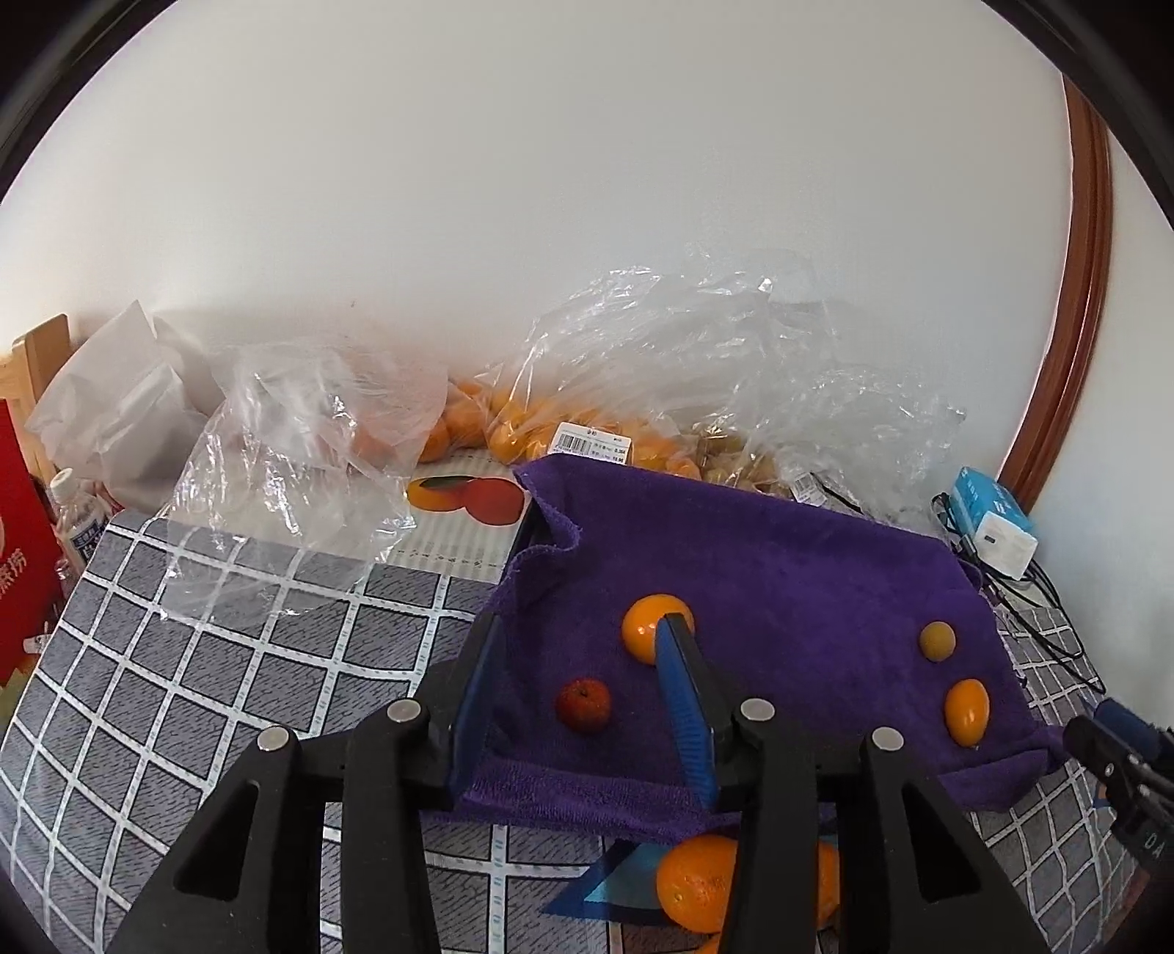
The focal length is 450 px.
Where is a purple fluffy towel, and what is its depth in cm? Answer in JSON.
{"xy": [808, 604], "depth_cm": 25.6}
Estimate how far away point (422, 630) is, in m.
0.20
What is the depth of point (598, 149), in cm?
29.1
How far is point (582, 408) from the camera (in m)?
0.34
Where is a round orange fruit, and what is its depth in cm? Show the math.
Position in the image: (637, 630)
Opposite edges: (627, 647), (682, 601)
Size in the image = √((682 − 627)² + (647 − 601)²) = 72 px
Actual size ≈ 3.3 cm
Distance from the camera = focal length × actual size / size in the image = 450 × 3.3 / 72 = 20.6 cm
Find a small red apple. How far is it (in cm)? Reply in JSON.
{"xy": [585, 700], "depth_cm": 16.8}
